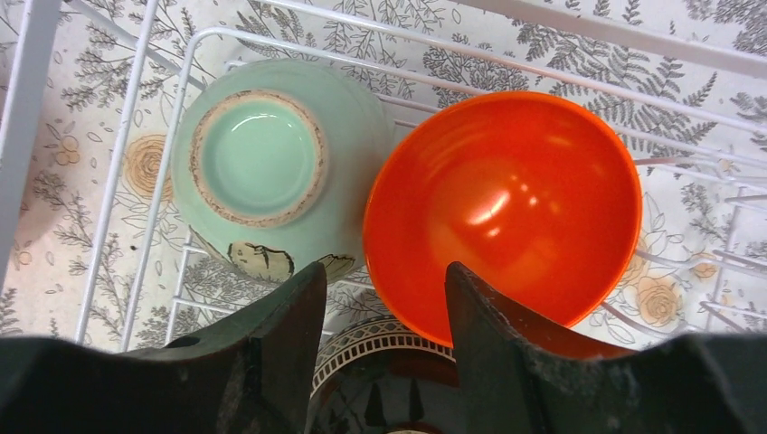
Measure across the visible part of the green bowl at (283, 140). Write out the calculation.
Physical size ~ 9.8 cm
Opposite edges: (250, 276), (302, 61)
Apparent size = sqrt((302 - 250)**2 + (276 - 61)**2) = 221 px
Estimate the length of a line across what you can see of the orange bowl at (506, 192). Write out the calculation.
Physical size ~ 10.1 cm
Opposite edges: (363, 237), (640, 191)
Apparent size = sqrt((640 - 363)**2 + (237 - 191)**2) = 281 px
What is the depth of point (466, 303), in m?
0.11
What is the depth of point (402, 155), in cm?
14.1
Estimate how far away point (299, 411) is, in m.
0.11
